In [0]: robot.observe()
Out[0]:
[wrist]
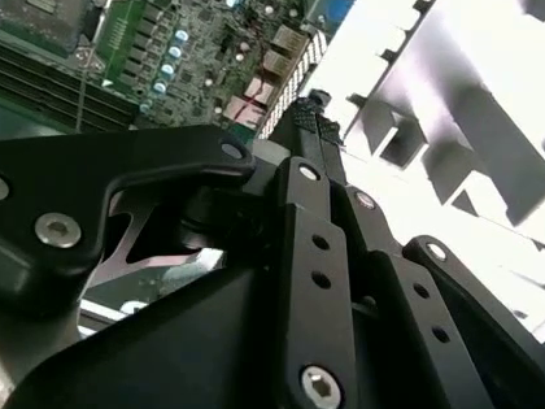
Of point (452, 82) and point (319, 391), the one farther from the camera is point (452, 82).
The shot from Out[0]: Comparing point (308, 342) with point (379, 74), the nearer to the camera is point (308, 342).
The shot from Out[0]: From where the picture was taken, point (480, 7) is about 13.3 inches away.
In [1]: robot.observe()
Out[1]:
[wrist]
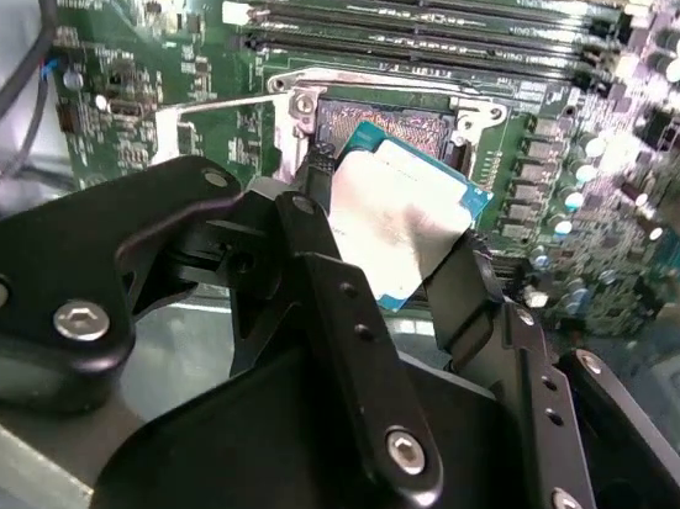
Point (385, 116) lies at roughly 8.3 inches from the camera.
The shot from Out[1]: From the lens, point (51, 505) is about 2.3 inches away.
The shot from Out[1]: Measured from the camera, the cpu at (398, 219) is 5.7 inches away.
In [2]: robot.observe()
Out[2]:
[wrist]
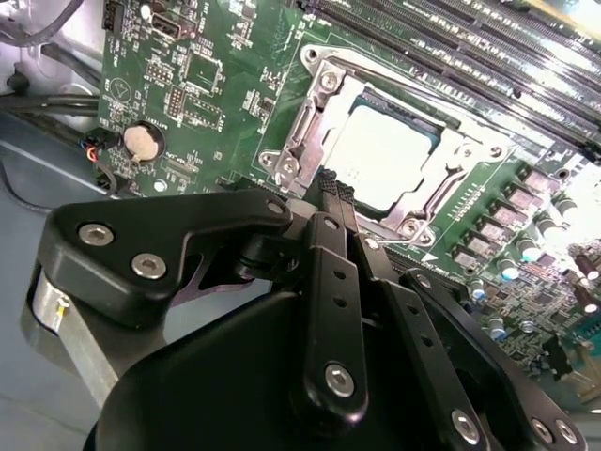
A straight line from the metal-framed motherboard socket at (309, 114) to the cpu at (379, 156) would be 1.5 inches long.
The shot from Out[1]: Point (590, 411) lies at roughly 4.0 inches from the camera.
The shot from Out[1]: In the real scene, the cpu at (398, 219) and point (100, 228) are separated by 3.4 inches, point to point.
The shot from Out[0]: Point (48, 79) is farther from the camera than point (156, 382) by 11.5 inches.
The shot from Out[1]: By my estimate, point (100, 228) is 3.0 inches from the camera.
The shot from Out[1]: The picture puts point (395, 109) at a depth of 8.2 inches.
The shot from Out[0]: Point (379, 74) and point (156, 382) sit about 13.5 inches from each other.
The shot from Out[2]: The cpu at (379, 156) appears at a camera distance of 6.8 inches.
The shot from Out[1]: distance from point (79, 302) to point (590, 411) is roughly 3.9 inches
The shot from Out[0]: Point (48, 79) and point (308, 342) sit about 13.6 inches from each other.
